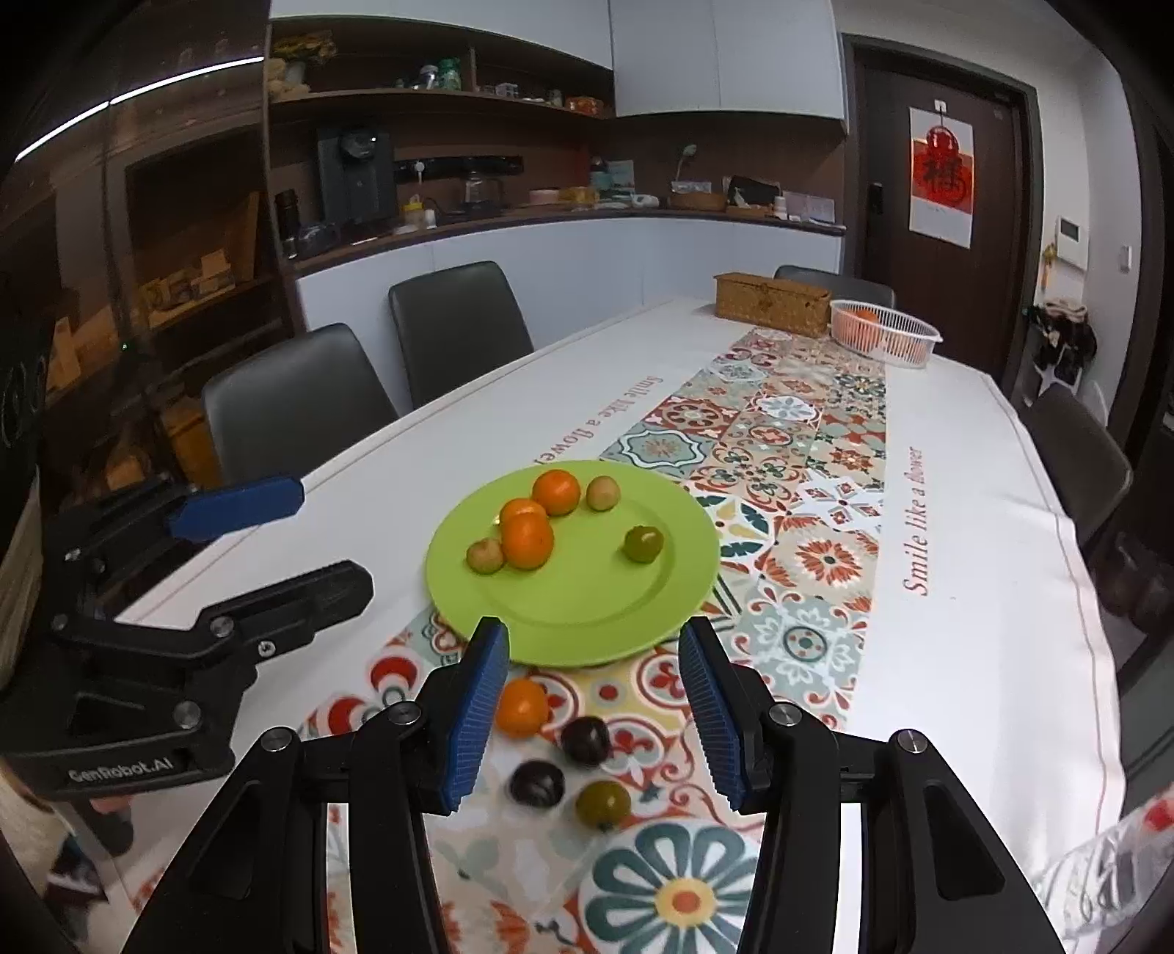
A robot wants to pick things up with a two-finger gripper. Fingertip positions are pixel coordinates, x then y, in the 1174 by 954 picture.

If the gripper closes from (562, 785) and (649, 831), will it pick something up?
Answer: No

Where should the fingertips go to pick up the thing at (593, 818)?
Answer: [[576, 847], [630, 772]]

